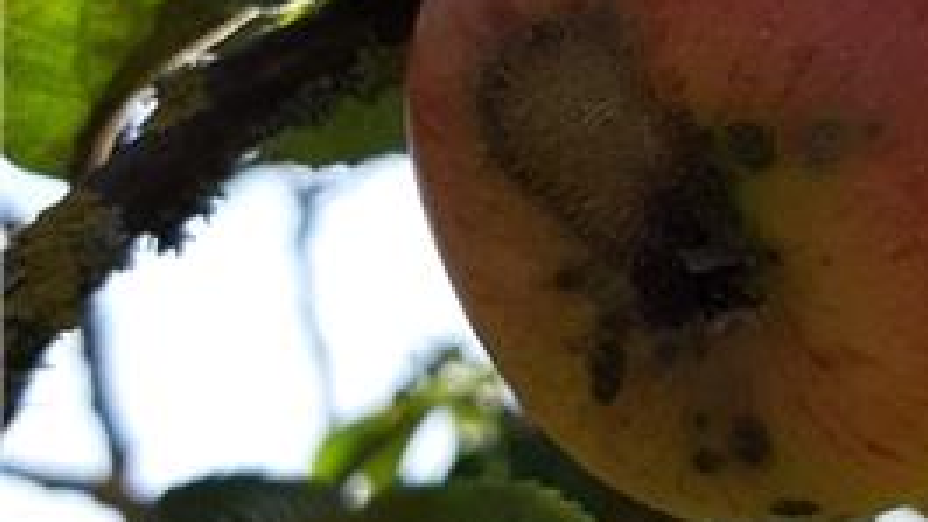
[request] How far should the jaws open to grab the dark rot lesion in inches?
[reply] 0.7
[request] I need the length of the dark rot lesion. (in inches)
[reply] 1.2
[request] What's the spatial distance between the ripe apple @ (x=772, y=145) and the dark rot lesion @ (x=621, y=187) in inches?
[reply] 0.6
[request] Quick one: depth of the dark rot lesion in inches?
[reply] 13.2
